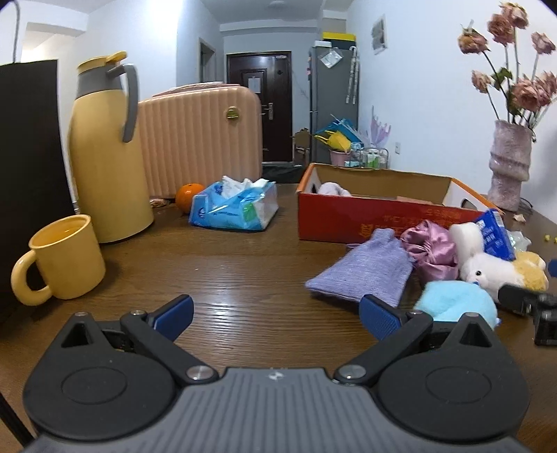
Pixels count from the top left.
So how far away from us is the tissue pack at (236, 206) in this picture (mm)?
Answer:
403 millimetres.
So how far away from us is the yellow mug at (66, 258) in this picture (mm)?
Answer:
225 millimetres.
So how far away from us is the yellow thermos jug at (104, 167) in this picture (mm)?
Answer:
326 millimetres.
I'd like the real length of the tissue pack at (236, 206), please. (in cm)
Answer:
15.1 centimetres.
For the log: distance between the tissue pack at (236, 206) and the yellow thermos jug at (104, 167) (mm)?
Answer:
223 millimetres.
